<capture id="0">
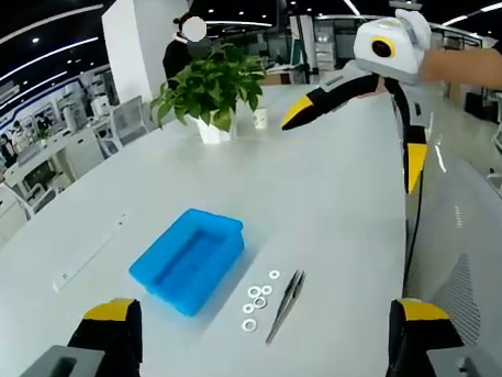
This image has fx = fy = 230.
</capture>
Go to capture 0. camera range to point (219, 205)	50.4 centimeters
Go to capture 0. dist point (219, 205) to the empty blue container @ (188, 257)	15.4 centimeters
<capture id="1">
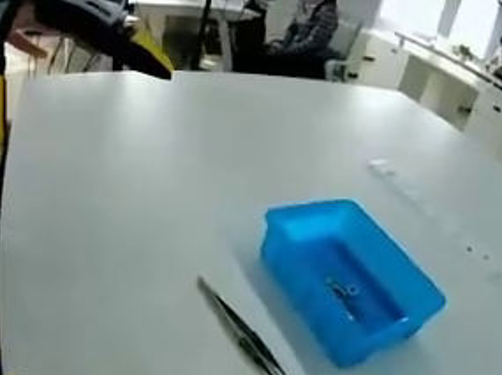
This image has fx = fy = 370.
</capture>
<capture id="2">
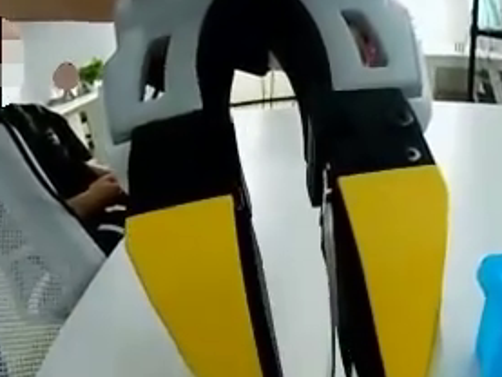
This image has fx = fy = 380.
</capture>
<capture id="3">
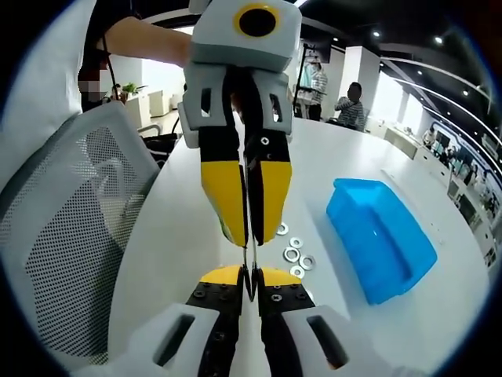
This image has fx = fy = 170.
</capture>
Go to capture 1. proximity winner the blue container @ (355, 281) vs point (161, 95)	the blue container @ (355, 281)
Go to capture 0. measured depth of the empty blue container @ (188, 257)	38.1 centimeters
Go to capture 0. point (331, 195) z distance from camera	46.3 centimeters
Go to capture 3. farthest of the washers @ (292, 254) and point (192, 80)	the washers @ (292, 254)
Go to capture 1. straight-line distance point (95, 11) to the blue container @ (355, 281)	35.5 centimeters
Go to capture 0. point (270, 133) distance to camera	82.5 centimeters
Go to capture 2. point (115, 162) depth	8.1 centimeters
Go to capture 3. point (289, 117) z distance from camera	10.6 centimeters
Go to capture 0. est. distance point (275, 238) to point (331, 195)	16.0 centimeters
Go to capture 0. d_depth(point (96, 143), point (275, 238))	177.2 centimeters
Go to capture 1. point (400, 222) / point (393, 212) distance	2.4 centimeters
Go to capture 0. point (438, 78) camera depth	21.2 centimeters
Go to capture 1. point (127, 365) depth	24.7 centimeters
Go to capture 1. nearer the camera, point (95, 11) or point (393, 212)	point (95, 11)
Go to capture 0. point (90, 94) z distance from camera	432.4 centimeters
